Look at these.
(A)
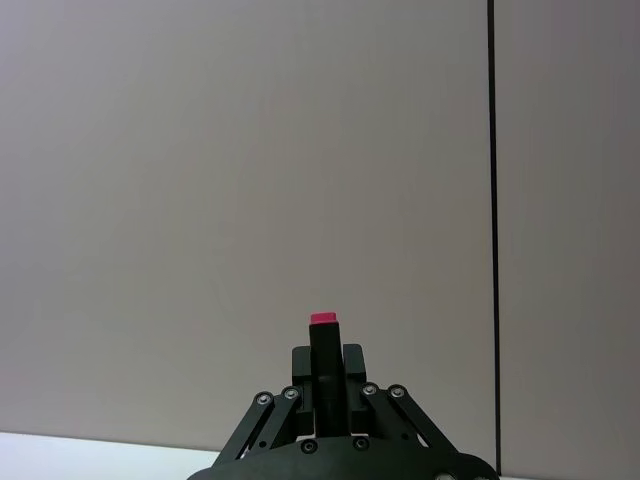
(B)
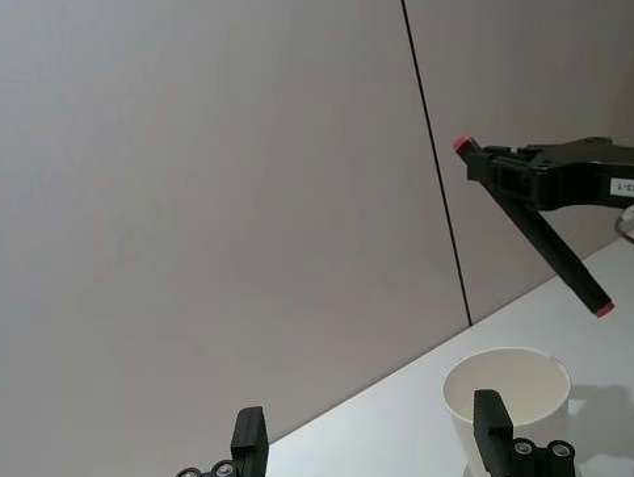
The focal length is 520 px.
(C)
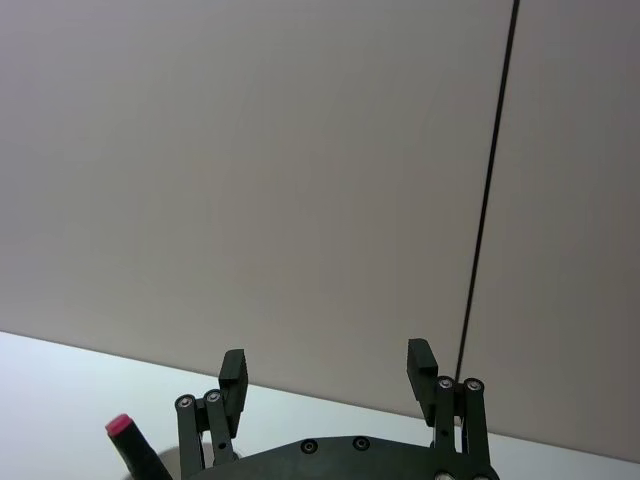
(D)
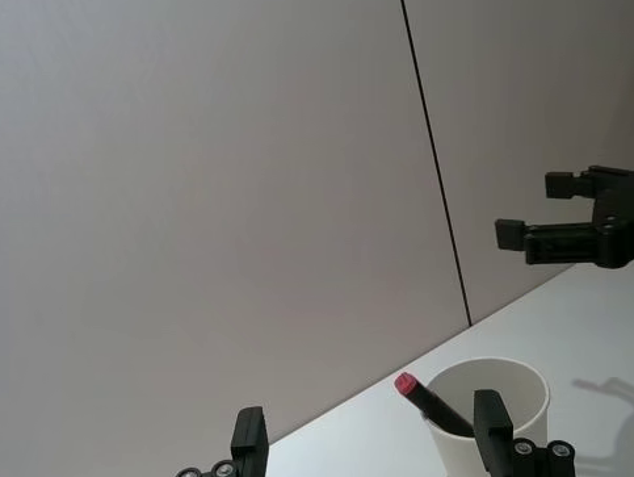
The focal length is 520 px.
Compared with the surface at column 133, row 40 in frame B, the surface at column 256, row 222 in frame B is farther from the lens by 71 millimetres.
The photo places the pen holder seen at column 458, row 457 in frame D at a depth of 319 millimetres.
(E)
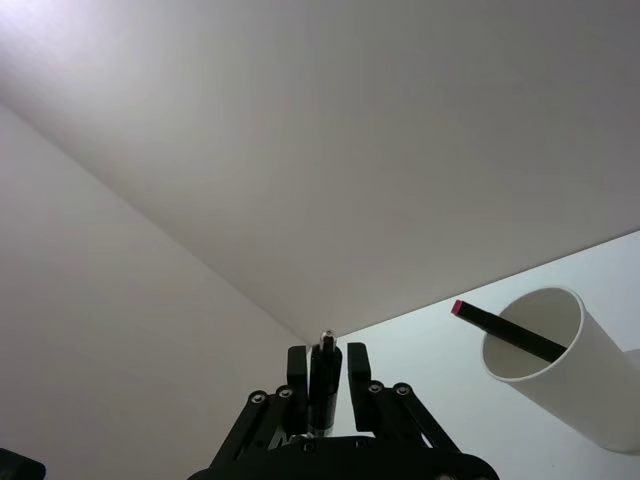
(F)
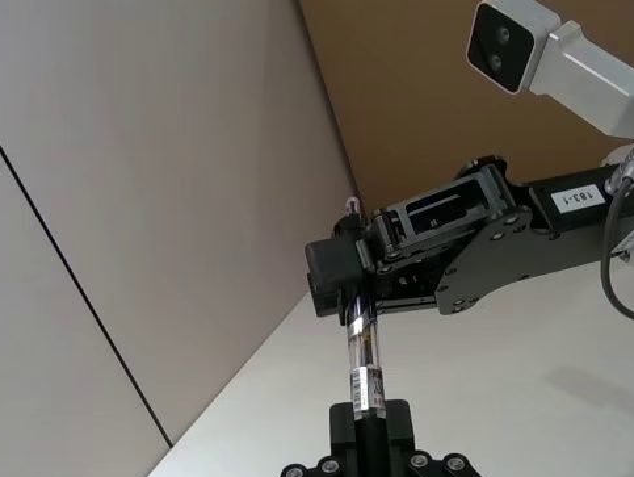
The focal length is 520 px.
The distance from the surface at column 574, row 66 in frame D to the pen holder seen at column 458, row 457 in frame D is 523 millimetres.
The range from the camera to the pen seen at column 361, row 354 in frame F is 173 millimetres.
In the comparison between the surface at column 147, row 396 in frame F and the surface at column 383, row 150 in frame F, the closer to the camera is the surface at column 147, row 396 in frame F.
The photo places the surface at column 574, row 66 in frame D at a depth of 627 millimetres.
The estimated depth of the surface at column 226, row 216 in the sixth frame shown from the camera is 698 millimetres.
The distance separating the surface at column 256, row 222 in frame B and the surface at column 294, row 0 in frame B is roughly 201 millimetres.
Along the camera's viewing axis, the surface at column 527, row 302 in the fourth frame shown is 634 millimetres out.
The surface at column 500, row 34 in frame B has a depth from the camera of 569 millimetres.
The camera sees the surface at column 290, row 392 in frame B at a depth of 529 millimetres.
